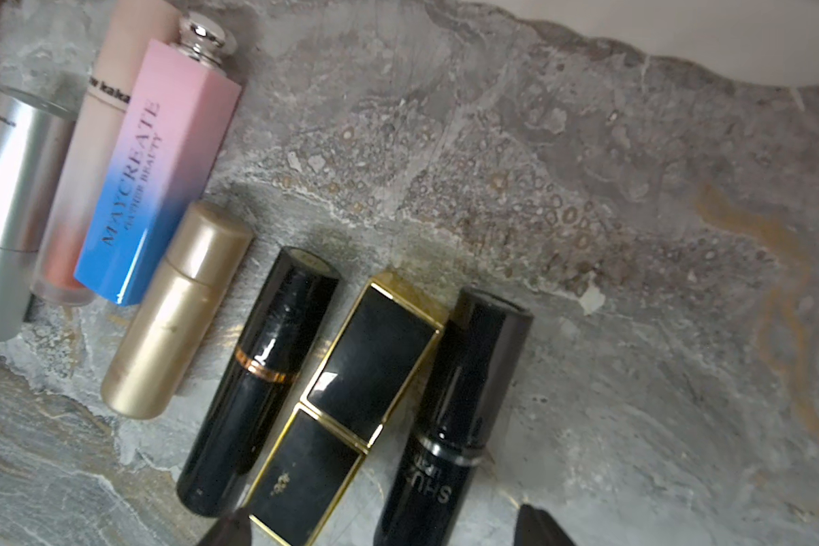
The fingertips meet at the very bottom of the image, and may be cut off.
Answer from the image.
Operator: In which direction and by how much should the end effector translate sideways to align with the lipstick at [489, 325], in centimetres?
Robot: right: 2.5
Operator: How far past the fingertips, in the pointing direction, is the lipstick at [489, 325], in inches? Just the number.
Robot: 1.4
